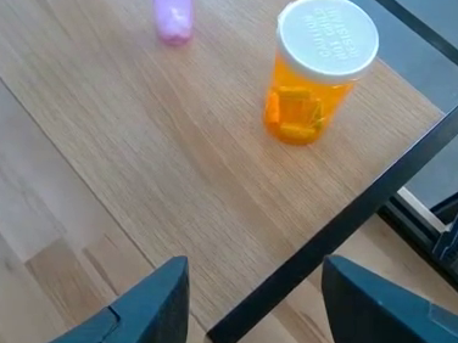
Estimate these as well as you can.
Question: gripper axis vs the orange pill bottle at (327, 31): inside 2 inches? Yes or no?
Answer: no

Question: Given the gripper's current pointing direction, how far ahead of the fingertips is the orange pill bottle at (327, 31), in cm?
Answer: That'd be 9.3 centimeters.

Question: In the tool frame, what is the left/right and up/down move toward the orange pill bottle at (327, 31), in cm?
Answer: Go 3.4 centimeters right and 6.7 centimeters up.

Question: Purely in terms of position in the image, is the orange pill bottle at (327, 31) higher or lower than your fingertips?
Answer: The orange pill bottle at (327, 31) is higher in the image.

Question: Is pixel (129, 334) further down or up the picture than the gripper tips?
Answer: In the picture, pixel (129, 334) appears further down.

